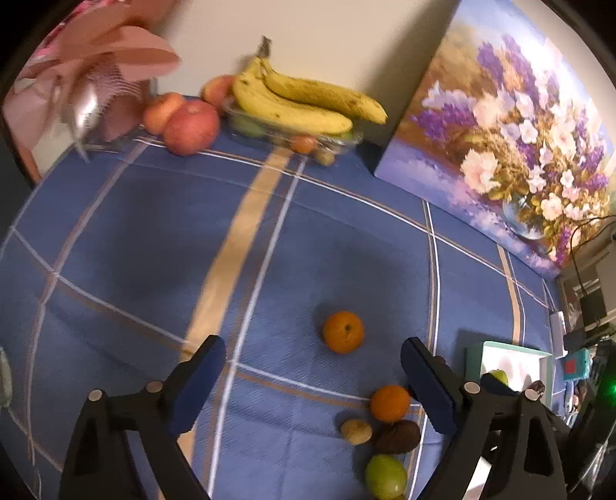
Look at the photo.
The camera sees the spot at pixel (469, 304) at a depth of 26.8 cm.
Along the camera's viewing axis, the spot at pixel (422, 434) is 18.5 cm out.
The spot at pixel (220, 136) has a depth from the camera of 28.2 cm.
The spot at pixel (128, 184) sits 21.3 cm from the camera.
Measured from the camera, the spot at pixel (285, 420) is 16.6 cm away.
